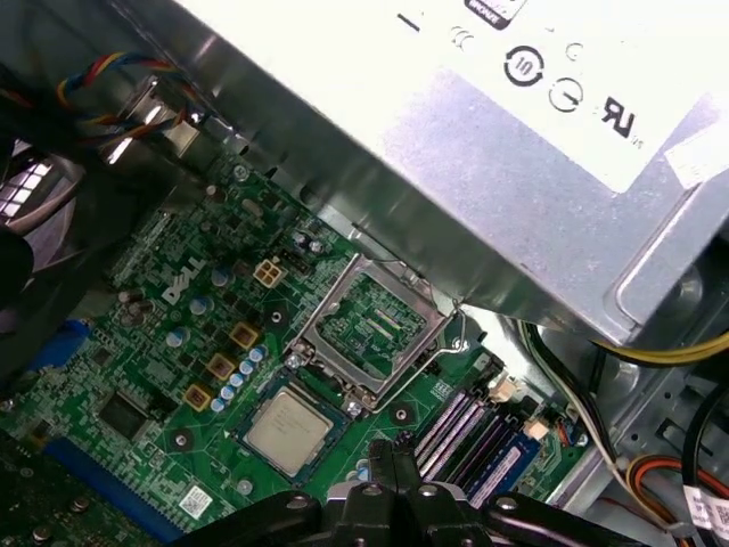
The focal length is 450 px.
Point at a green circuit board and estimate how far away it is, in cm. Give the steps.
Location: (120, 399)
Endpoints: (157, 510), (349, 244)
Size in pixels = √((349 - 157)² + (510 - 244)²) = 328 px
Real size ≈ 15.8 cm
Depth = focal length × real size / size in pixels = 450 × 15.8 / 328 = 21.7 cm
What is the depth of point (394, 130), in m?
0.073
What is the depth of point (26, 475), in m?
0.187
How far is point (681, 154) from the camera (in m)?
0.072
